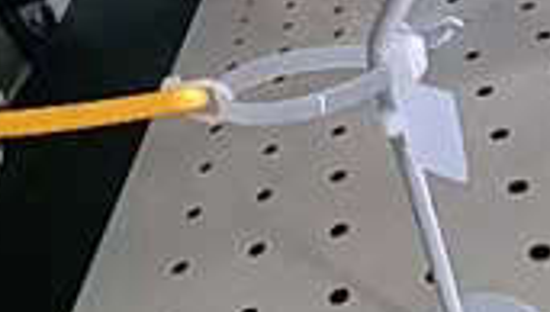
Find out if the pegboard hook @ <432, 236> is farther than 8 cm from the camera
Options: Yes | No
Yes
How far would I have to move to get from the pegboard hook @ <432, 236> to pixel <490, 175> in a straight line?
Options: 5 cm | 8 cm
8 cm
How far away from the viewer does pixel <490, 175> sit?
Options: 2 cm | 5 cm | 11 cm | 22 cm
22 cm
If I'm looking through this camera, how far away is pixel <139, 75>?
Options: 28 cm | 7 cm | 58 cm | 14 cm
58 cm
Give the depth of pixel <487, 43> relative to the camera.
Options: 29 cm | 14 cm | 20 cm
29 cm
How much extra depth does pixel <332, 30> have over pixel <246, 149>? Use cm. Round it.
6 cm
